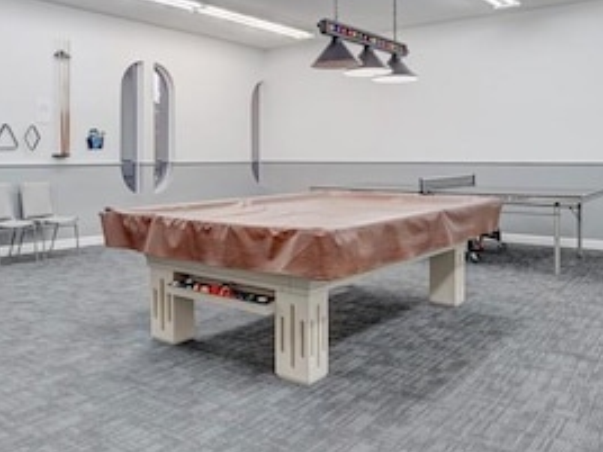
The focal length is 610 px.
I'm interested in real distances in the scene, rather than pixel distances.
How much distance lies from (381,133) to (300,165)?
1.45 meters

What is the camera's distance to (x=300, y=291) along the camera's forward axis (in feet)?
10.9

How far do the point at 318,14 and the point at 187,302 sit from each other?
5.41m

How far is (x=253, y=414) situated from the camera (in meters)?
2.98

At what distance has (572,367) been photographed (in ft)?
13.3

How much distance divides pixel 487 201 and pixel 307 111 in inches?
221

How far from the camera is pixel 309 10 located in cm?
785

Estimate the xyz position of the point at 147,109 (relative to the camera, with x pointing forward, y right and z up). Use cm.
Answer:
(837, -221, 167)

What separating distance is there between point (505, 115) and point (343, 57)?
478 centimetres

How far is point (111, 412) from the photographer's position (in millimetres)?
2829

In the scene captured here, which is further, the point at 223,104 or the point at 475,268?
the point at 223,104

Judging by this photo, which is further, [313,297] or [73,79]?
[73,79]

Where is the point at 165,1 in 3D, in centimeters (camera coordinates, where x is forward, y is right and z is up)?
(683, -160, 267)

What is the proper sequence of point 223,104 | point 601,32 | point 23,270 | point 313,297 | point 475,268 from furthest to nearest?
point 223,104 > point 601,32 > point 475,268 > point 23,270 > point 313,297

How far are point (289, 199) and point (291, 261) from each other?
88.3 inches

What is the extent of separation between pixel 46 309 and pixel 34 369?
4.43 ft

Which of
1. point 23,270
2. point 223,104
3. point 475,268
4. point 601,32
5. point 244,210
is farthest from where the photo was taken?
point 223,104

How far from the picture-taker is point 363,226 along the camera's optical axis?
3.31 metres

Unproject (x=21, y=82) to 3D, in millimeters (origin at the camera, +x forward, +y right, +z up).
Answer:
(6482, -3275, 1680)

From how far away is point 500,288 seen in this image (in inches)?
239

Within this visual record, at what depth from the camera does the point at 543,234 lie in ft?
29.2

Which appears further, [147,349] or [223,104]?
[223,104]

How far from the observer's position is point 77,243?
741 cm
